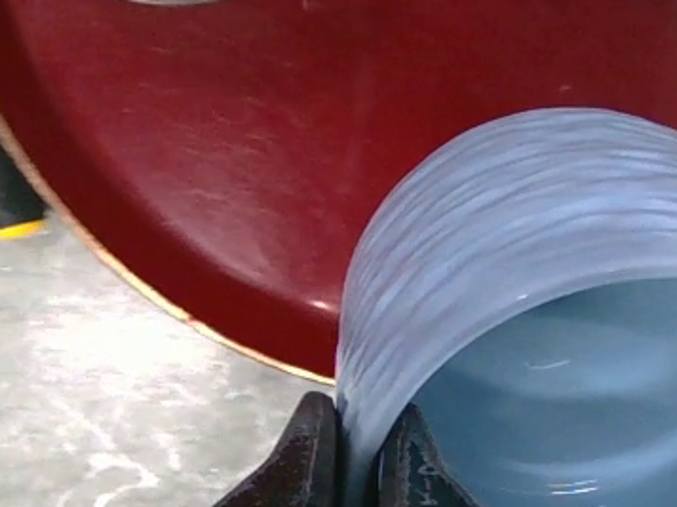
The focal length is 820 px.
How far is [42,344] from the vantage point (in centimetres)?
28.4

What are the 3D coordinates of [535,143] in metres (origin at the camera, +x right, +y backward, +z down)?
(0.037, -0.154, -0.021)

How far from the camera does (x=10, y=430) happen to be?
292mm

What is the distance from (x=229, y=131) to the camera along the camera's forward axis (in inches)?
10.43

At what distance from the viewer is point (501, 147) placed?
0.158 meters

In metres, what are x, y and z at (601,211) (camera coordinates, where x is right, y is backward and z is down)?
(0.039, -0.119, -0.006)

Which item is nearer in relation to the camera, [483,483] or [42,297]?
[483,483]

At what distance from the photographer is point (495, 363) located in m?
0.180

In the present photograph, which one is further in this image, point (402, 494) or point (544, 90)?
point (544, 90)

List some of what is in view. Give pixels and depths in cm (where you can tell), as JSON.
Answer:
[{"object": "light blue cup", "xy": [628, 293]}, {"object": "dark-red tray", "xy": [514, 27], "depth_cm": 25.8}]

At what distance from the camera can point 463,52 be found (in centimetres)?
25.9

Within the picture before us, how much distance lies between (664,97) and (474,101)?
0.205 feet

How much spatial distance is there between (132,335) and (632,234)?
20.6 centimetres

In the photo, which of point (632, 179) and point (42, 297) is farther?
point (42, 297)

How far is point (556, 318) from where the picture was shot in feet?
0.585

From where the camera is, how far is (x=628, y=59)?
260 millimetres

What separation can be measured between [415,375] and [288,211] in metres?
0.166

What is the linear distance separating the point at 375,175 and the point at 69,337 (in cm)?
11.7
